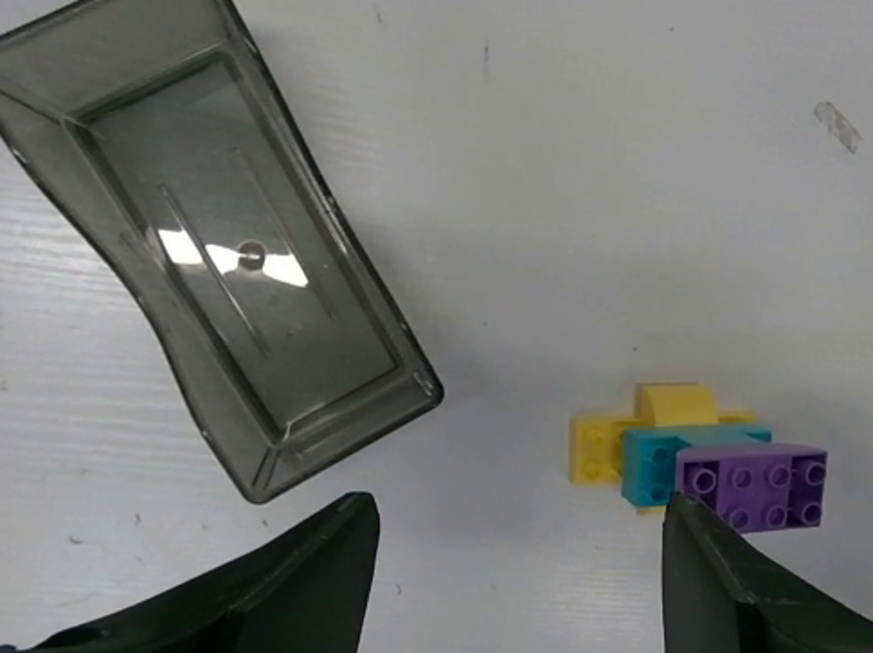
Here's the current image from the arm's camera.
The real-world width of the square purple brick is close to 1.3 inches.
Along the camera's viewing axis, the square purple brick is 10.7 inches out.
